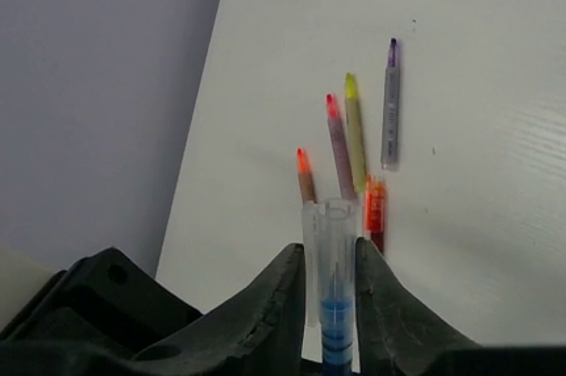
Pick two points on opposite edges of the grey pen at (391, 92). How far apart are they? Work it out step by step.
Real size: about 10.3 cm
Opposite edges: (389, 169), (393, 39)
Size in the image = sqrt((393 - 389)^2 + (169 - 39)^2) = 130 px
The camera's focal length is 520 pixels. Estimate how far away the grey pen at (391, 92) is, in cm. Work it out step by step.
Distance = focal length * real size / size in the image = 520 * 10.3 / 130 = 41.2 cm
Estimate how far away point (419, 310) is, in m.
0.09
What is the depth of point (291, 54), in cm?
51.2
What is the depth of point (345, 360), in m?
0.16
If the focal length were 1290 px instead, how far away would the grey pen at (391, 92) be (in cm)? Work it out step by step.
Distance = focal length * real size / size in the image = 1290 * 10.3 / 130 = 102.2 cm
